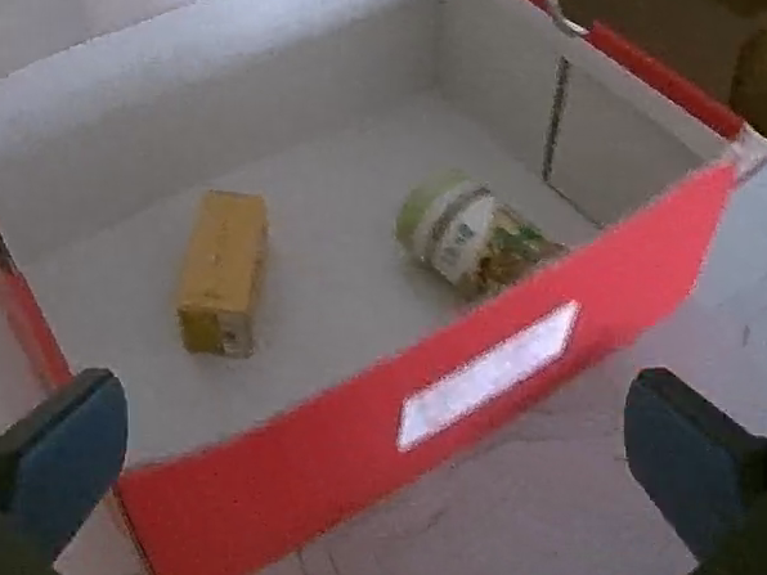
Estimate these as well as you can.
the small yellow box at x=227, y=246 est. width: 3.5 cm.
deeper object, the red box at x=319, y=89 vs the small yellow box at x=227, y=246: The red box.
the small yellow box at x=227, y=246 to the red box at x=319, y=89 dist: 11.8 cm.
